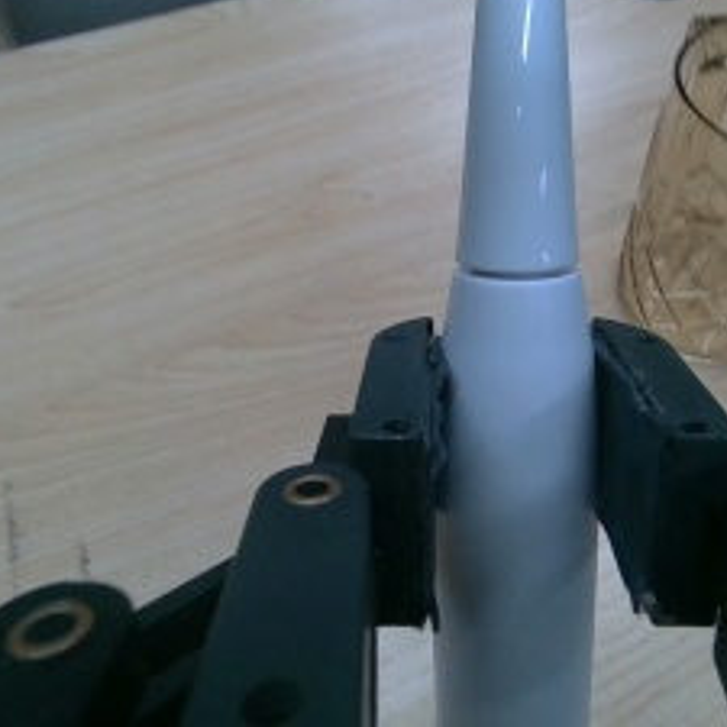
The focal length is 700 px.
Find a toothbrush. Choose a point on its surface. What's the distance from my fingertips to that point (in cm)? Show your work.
Where the fingertips would meet: at (499, 386), depth ≈ 11.4 cm
Toothbrush: at (518, 521), depth ≈ 9.3 cm
Ahead = object depth − fingertip depth = 9.3 − 11.4 = -2.1 cm
Right of the fingertips ≈ 0.1 cm
Down from the fingertips ≈ 1.7 cm
Total distance = √(ahead² + right² + down²) = √((-2.1)² + 0.1² + 1.7²) = 2.7 cm
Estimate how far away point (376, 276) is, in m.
0.292
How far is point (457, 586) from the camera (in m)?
0.099
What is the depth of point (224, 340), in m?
0.273
